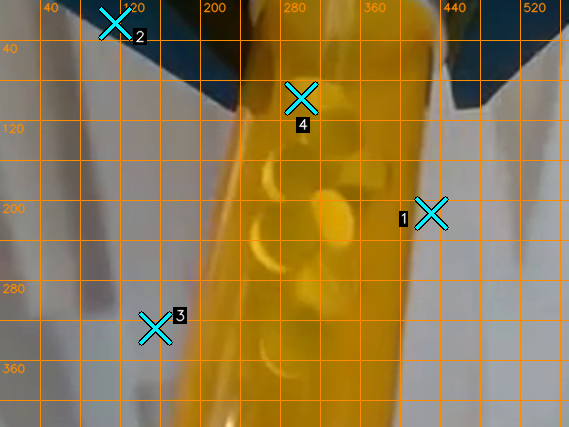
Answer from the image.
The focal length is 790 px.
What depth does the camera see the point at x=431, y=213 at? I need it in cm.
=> 35.9 cm
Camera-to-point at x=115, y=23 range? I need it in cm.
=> 8.3 cm
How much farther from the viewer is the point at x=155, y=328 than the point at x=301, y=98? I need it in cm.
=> 31.5 cm
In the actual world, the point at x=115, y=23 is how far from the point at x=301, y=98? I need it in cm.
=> 2.0 cm
